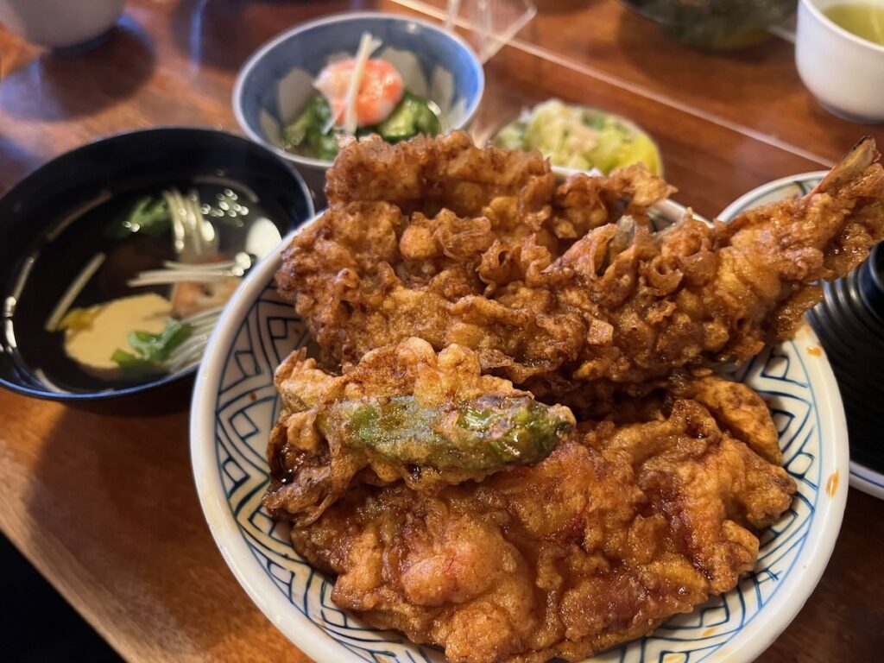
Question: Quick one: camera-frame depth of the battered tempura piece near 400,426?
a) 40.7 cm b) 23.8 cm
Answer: b

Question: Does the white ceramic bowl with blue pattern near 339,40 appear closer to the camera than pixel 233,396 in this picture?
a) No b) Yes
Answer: a

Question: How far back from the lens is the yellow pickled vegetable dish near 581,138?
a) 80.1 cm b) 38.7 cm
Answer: b

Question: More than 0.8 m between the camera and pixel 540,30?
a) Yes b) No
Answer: b

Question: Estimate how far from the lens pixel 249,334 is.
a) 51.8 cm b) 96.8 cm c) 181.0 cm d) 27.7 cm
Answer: d

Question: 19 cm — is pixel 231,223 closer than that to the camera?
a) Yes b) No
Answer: b

